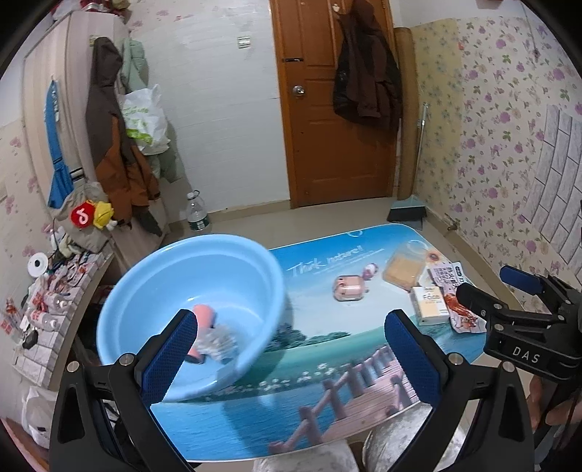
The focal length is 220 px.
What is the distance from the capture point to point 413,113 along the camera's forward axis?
1.224m

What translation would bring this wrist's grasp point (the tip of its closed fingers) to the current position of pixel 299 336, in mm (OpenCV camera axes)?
(14, 89, 157)

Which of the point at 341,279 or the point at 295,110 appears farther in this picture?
the point at 295,110

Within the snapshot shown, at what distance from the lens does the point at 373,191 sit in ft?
5.833

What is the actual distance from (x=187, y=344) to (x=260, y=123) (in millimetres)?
1535

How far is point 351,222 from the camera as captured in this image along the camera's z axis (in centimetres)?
154.7

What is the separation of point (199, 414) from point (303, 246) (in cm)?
35.7

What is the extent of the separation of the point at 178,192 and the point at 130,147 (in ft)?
2.563

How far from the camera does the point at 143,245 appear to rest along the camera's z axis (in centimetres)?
115.5

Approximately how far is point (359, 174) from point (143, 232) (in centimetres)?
161.2

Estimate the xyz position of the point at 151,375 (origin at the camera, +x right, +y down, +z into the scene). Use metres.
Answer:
(-0.051, 0.048, 0.060)

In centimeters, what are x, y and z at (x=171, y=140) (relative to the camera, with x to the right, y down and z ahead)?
(-83.0, -73.8, 127.4)

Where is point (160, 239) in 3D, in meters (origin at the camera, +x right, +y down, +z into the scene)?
(-0.936, -0.050, 1.429)

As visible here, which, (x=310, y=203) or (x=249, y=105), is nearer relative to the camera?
(x=249, y=105)

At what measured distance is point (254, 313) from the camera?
321 millimetres

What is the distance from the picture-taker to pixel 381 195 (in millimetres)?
1814

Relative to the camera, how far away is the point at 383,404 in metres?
0.192

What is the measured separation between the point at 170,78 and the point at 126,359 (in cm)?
166.3

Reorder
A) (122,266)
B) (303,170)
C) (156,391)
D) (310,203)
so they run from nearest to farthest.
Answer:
(156,391) < (122,266) < (303,170) < (310,203)

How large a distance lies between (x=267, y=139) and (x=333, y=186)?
62.6cm

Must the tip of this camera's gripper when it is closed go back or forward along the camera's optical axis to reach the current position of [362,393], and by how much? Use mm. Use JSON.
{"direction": "forward", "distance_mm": 79}

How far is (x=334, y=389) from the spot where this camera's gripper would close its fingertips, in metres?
0.168

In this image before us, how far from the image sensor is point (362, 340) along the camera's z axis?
27.0 cm

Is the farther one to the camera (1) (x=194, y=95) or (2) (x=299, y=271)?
(1) (x=194, y=95)

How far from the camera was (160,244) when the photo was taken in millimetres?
1453

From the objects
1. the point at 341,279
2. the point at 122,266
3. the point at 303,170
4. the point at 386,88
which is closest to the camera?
the point at 341,279

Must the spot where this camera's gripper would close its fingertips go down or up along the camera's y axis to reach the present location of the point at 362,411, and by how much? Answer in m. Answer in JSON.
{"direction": "down", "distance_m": 0.151}
